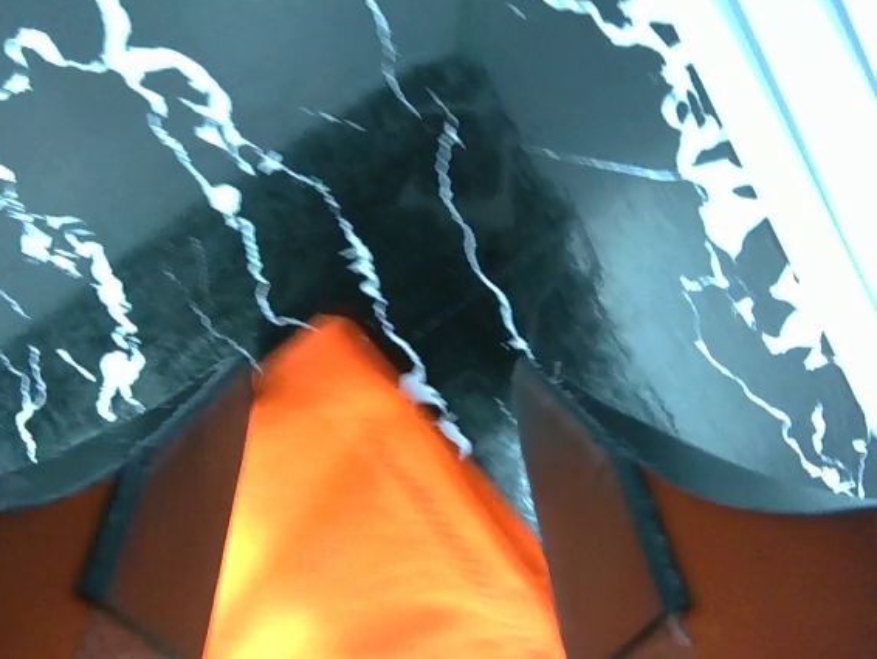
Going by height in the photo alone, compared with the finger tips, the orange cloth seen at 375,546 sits lower.
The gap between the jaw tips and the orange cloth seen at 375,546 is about 0.05 m.
